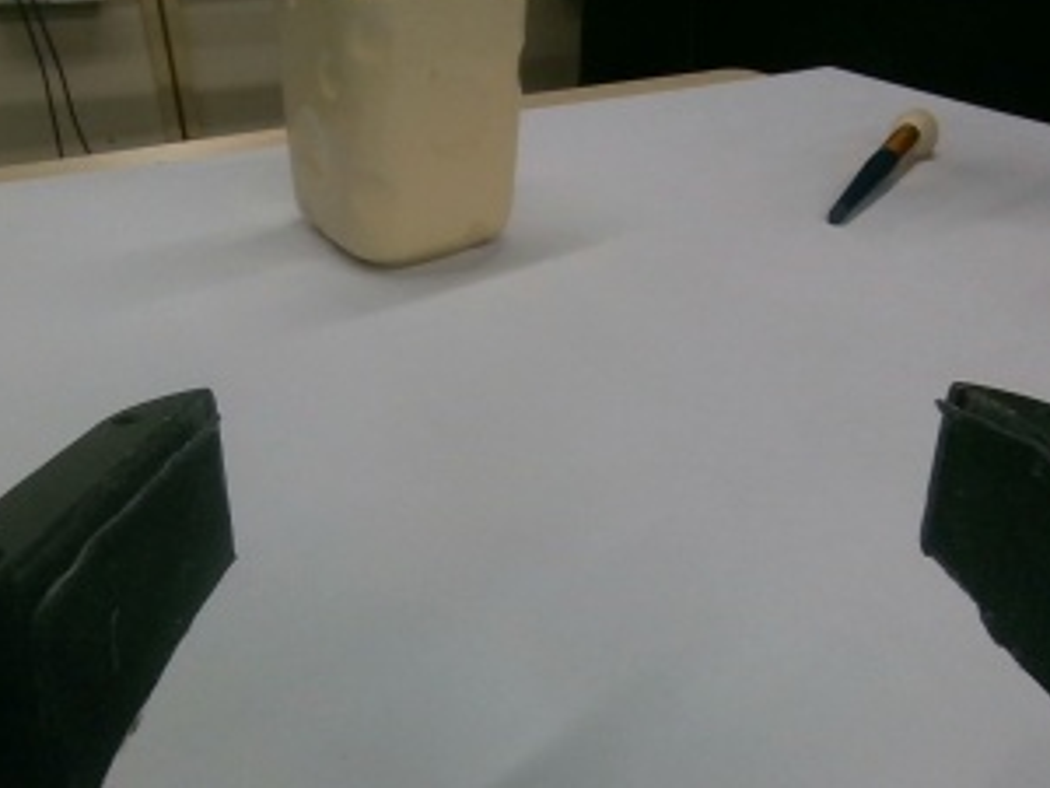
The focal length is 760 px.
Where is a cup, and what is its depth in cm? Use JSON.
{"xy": [404, 106], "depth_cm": 28.0}
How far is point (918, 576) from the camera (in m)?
0.196
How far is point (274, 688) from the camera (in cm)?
16.1
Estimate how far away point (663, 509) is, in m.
0.211
